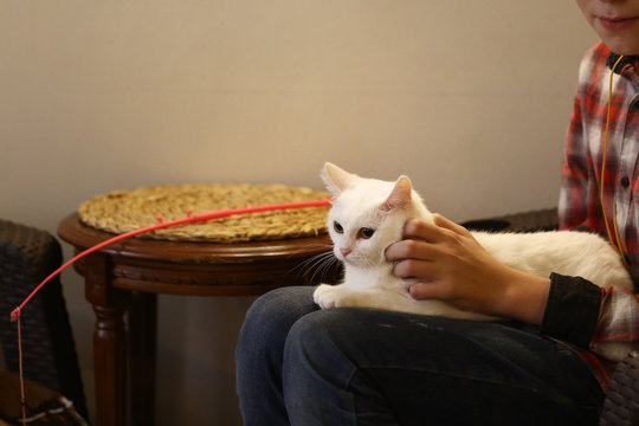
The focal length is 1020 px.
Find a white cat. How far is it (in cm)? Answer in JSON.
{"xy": [385, 227], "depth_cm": 123.5}
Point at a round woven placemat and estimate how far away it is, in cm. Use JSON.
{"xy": [208, 200], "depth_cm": 170.0}
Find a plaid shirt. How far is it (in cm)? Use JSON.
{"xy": [614, 187], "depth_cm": 136.2}
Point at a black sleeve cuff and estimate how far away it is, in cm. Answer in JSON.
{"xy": [572, 310], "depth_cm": 119.9}
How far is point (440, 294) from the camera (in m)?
1.207
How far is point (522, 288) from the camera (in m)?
1.221
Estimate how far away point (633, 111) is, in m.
1.312
